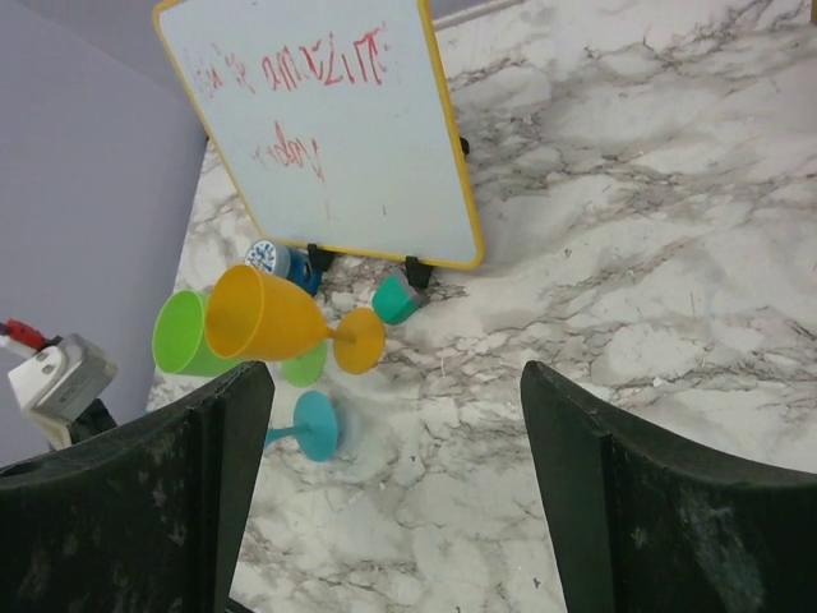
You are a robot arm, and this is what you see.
Should the end effector go left or right so it's aligned with the yellow-framed whiteboard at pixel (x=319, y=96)? Reply in plain English. Answer: Left, that's it.
Would the yellow-framed whiteboard remain out ahead of the end effector after it moves 23 inches forward? Answer: no
